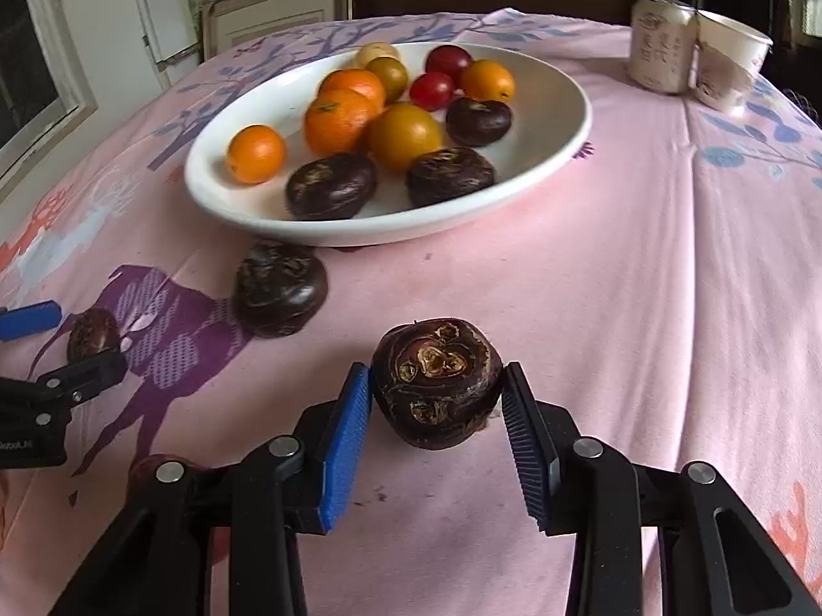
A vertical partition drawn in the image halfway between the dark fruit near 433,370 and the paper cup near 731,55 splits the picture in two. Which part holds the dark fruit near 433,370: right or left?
left
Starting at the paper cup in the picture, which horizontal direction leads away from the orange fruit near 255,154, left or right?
right
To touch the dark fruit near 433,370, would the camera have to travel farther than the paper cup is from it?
no
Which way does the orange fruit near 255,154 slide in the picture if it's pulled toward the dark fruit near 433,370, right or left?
right
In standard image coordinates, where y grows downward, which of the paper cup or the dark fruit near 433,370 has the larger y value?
the dark fruit
